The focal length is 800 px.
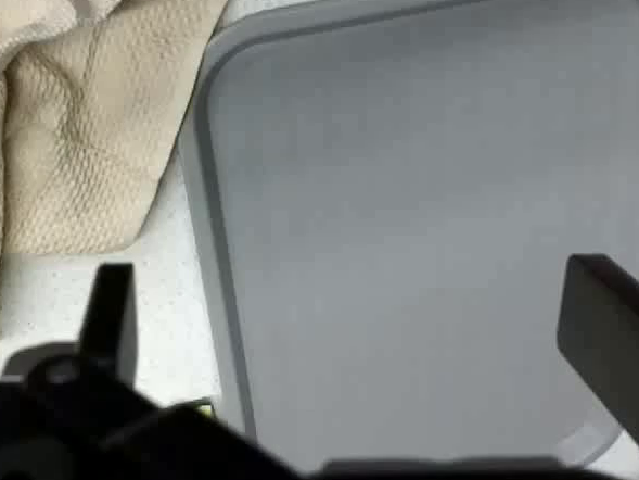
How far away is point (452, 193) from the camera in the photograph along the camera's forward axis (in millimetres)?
515

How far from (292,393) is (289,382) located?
0.033 ft

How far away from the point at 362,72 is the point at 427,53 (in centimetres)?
3.8

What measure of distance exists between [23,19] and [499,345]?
1.294ft

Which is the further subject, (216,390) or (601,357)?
(216,390)

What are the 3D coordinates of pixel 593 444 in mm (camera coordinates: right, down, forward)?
(210, 159, 668)

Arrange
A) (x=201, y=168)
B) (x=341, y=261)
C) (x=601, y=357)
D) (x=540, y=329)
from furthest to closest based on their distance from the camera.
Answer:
(x=540, y=329) > (x=341, y=261) > (x=201, y=168) > (x=601, y=357)

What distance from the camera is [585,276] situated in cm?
15.9

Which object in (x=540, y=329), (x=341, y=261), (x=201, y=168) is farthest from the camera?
(x=540, y=329)

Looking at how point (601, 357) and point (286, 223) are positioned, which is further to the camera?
point (286, 223)

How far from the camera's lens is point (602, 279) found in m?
0.154

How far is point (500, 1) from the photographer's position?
1.505 feet

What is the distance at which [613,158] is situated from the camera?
0.533m

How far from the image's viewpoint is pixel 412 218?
516 mm

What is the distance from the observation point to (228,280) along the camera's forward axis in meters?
0.498

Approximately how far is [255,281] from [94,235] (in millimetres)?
108

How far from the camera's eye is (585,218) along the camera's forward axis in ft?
1.809

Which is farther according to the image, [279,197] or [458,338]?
[458,338]

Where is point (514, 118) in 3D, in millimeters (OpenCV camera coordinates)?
(115, -73, 500)

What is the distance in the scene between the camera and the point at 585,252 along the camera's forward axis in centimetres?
56.6

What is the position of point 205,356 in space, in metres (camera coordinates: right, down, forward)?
(-0.077, 0.078, 0.532)

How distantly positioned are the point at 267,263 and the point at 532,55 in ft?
0.649

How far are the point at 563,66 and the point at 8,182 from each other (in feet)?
1.083
